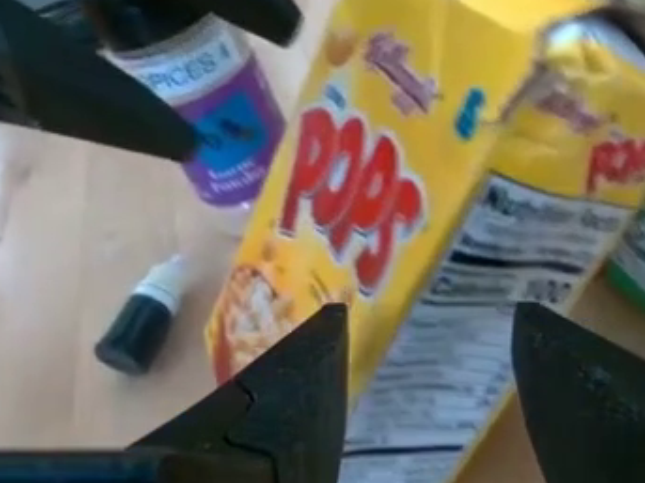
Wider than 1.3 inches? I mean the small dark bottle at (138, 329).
no
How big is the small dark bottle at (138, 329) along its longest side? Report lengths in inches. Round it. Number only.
2
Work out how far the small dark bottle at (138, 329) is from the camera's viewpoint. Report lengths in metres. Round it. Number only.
0.22
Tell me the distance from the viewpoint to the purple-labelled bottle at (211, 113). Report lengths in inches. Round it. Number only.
8
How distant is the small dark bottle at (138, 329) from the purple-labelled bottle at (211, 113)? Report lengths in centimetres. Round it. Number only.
8
